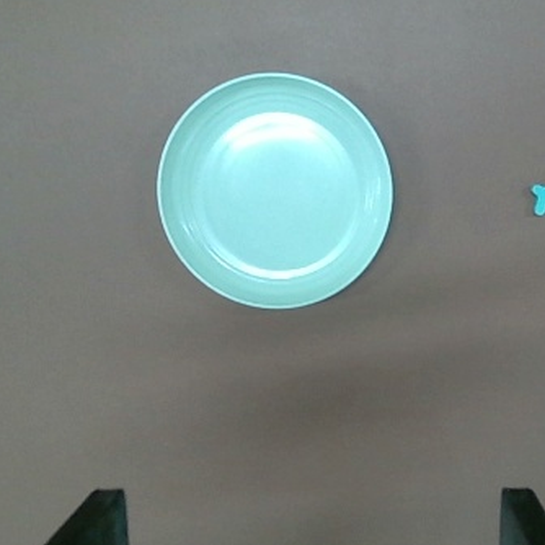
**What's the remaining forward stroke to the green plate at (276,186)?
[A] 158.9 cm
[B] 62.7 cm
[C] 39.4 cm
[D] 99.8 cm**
C

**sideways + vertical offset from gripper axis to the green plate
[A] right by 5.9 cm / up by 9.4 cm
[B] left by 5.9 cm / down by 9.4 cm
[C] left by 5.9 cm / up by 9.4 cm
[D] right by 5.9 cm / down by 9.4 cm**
C

